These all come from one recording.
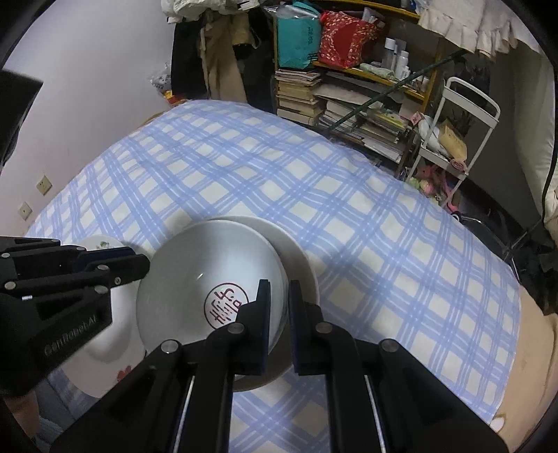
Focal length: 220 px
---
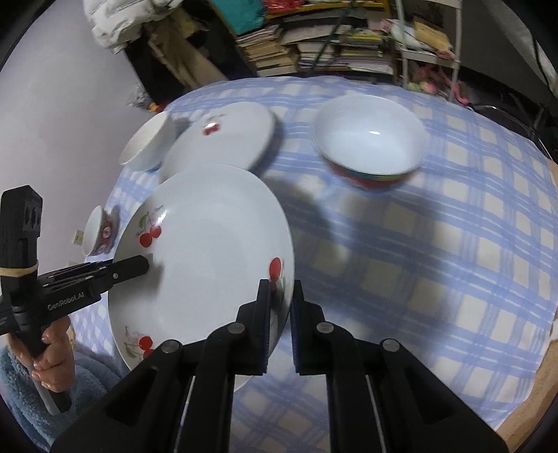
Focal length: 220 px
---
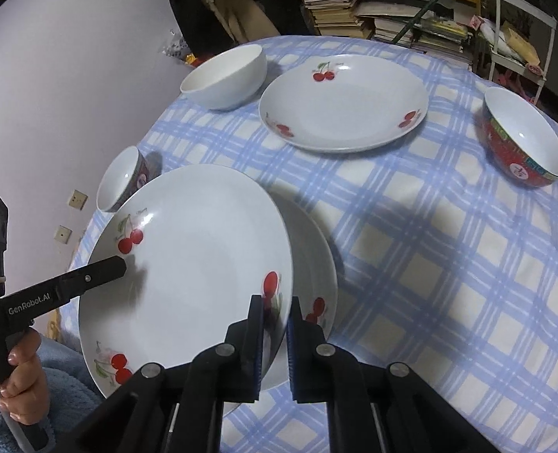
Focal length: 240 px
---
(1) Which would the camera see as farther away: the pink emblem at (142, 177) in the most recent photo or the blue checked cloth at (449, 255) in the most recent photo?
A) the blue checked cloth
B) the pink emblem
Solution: B)
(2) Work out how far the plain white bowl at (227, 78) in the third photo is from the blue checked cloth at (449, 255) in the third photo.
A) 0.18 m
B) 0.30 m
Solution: B)
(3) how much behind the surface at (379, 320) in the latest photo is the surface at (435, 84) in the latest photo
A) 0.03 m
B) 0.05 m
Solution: B)
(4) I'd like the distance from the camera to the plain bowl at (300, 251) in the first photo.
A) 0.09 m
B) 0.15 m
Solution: B)
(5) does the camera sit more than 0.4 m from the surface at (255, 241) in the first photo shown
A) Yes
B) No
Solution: B)
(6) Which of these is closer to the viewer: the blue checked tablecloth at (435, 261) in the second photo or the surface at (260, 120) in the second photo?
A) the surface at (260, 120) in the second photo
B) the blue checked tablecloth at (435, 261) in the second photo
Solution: B)
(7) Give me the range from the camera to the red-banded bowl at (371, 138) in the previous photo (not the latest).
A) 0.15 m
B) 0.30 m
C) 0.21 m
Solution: C)
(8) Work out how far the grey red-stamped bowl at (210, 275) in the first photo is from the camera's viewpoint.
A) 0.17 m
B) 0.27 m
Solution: A)
